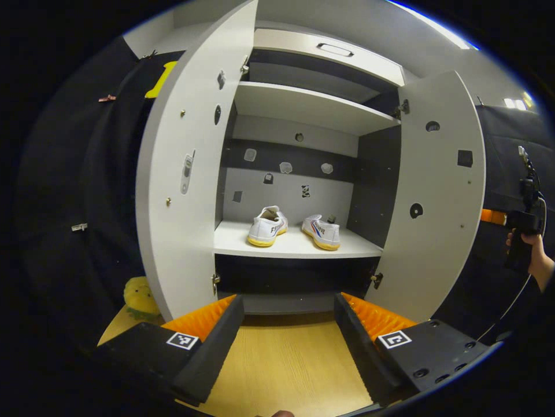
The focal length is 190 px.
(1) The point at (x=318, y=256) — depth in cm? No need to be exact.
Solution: It's roughly 41 centimeters from the lens.
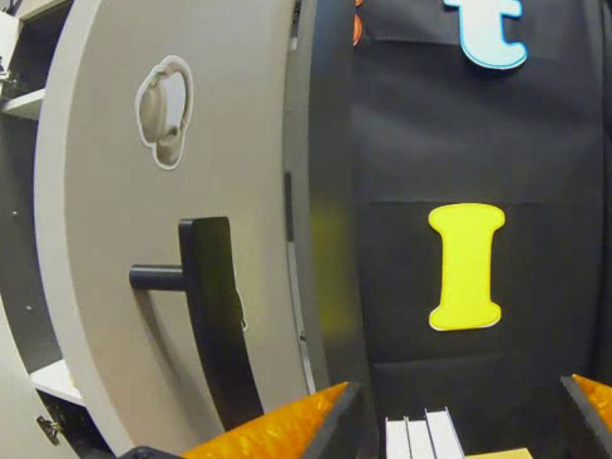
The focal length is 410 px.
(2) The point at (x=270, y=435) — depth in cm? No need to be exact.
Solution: It's roughly 11 centimeters from the lens.
